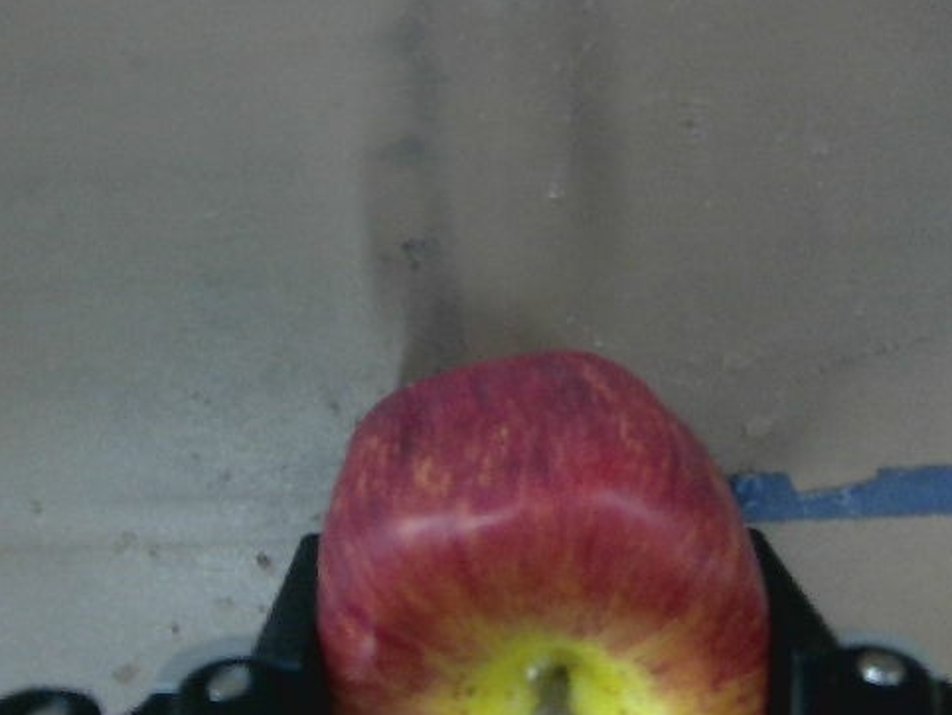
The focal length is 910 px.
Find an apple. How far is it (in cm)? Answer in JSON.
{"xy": [538, 552], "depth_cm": 12.0}
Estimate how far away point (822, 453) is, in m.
0.171
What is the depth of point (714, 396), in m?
0.170
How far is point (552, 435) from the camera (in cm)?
13.0
